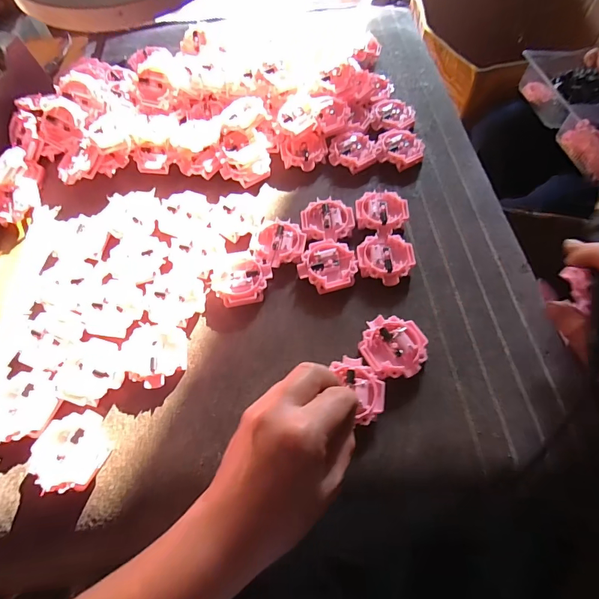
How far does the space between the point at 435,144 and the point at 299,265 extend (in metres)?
0.238

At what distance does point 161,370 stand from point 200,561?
144mm

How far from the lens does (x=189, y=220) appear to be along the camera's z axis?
0.397 m

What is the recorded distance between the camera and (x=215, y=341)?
34.0 centimetres

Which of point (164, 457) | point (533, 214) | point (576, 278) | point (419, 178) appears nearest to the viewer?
point (164, 457)

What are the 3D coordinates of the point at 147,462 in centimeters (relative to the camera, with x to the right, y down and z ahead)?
(-11.6, 12.4, 29.3)

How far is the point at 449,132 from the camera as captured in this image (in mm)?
464

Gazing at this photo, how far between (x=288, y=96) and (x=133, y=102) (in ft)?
0.618

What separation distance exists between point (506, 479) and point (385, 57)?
54.0 centimetres

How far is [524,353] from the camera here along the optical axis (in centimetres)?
32.4

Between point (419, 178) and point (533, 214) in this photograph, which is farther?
point (533, 214)

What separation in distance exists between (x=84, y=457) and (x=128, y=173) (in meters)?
0.308

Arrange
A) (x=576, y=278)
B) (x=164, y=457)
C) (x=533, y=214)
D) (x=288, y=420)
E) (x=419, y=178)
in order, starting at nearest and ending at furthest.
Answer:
(x=288, y=420)
(x=164, y=457)
(x=576, y=278)
(x=419, y=178)
(x=533, y=214)

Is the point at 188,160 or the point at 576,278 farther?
the point at 188,160

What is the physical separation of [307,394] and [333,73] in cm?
39.6

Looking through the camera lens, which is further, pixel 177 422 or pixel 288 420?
pixel 177 422

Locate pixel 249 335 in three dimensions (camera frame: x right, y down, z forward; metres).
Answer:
(-0.045, 0.032, 0.342)

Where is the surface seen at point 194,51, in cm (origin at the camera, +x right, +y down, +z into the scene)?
(-14.1, -33.2, 51.5)

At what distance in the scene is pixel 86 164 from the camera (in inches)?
16.65

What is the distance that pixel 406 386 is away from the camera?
12.43 inches

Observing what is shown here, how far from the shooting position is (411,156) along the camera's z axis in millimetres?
430

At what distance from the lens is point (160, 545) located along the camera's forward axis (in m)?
0.239

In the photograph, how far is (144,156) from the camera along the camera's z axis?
1.459 ft
